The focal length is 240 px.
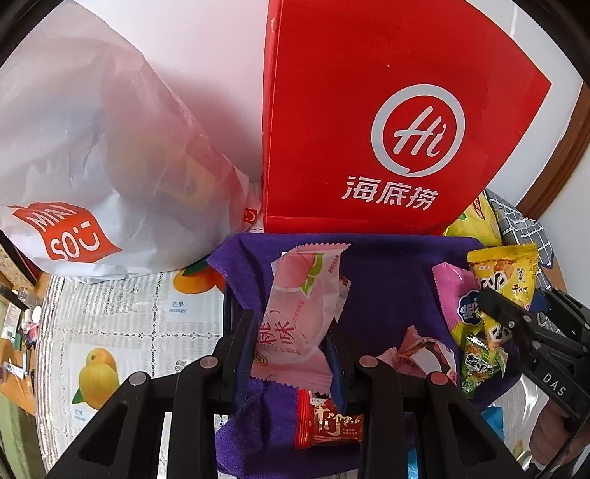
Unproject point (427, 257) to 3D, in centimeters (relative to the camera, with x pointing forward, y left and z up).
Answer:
(26.1, -16.3, -1.9)

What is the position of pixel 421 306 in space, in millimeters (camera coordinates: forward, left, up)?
(230, -141, -72)

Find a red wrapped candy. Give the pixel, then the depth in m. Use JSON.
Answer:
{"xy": [330, 423], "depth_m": 0.136}

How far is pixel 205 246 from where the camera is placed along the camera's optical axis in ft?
0.680

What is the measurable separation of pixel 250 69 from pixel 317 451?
0.351 metres

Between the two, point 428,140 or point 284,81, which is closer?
point 284,81

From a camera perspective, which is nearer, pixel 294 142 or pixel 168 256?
pixel 294 142

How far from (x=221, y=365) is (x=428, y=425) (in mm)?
71

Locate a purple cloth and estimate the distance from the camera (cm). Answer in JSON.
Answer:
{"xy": [385, 274], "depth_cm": 24.8}

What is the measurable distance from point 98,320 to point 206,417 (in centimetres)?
21.7

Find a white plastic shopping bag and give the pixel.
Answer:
[81,173]

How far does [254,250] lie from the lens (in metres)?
0.216

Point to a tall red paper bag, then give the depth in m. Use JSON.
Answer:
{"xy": [389, 142], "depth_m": 0.155}

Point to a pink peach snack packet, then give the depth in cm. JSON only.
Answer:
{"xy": [299, 309], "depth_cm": 9.3}

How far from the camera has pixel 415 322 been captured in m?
0.218

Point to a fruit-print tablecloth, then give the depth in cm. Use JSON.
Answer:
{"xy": [128, 328], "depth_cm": 17.6}

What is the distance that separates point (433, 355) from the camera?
13.8cm

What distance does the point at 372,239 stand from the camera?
9.27 inches

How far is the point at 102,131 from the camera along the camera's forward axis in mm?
82

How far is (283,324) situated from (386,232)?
0.188 meters

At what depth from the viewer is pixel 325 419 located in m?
0.139

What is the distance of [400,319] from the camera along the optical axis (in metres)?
0.219

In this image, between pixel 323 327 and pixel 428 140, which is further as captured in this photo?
pixel 428 140
